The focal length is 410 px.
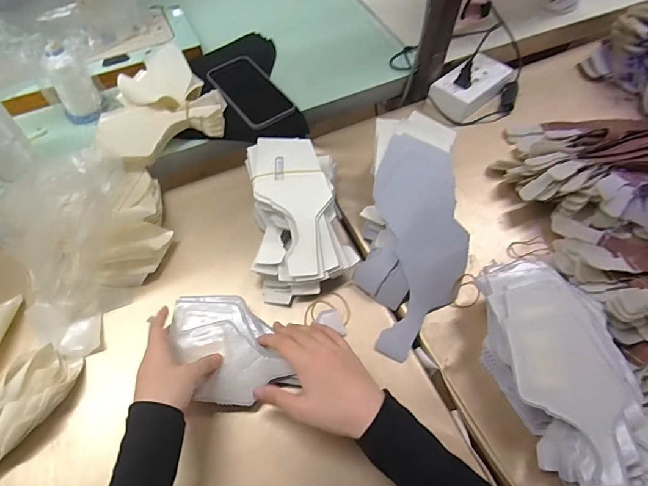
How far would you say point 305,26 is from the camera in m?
0.763

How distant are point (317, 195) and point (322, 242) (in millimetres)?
59

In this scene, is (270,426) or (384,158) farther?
(384,158)

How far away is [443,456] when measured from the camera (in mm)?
384

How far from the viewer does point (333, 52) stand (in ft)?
2.384

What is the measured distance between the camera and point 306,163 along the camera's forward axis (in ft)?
1.732

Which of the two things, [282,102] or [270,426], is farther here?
[282,102]

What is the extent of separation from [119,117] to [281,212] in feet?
0.963

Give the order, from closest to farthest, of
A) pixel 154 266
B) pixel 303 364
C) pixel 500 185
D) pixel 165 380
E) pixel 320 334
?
1. pixel 165 380
2. pixel 303 364
3. pixel 320 334
4. pixel 154 266
5. pixel 500 185

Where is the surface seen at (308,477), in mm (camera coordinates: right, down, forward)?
(-18, 238, 416)

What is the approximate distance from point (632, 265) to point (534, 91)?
378 mm

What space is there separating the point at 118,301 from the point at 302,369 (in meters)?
0.264

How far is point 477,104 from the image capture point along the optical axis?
2.182 ft

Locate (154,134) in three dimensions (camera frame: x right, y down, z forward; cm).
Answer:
(-24.1, -15.4, 56.3)

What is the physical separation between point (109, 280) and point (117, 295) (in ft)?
0.073

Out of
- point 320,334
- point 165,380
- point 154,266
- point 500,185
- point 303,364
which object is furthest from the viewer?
point 500,185

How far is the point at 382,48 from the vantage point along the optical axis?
0.724 meters

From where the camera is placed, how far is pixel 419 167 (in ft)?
1.717

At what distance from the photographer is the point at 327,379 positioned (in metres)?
0.397

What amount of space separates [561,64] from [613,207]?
33.2 cm

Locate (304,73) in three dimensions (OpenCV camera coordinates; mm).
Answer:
(-36, -286, 696)

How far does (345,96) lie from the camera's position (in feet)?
2.207

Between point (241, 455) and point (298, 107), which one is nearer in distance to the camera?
point (241, 455)
